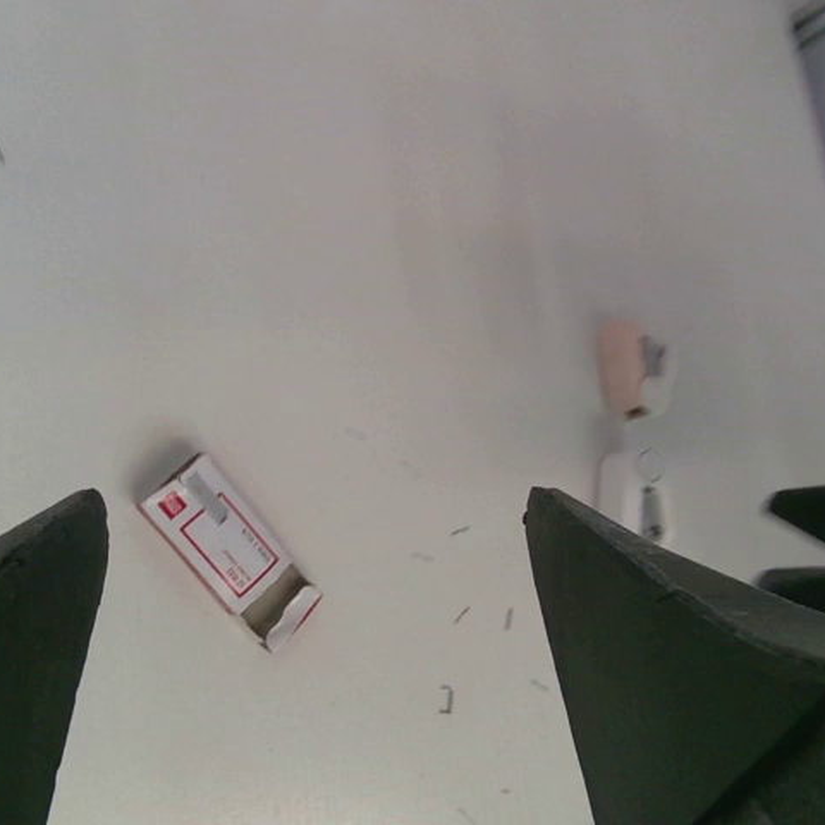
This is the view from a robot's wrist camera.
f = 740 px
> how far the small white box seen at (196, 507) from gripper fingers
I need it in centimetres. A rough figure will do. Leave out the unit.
20
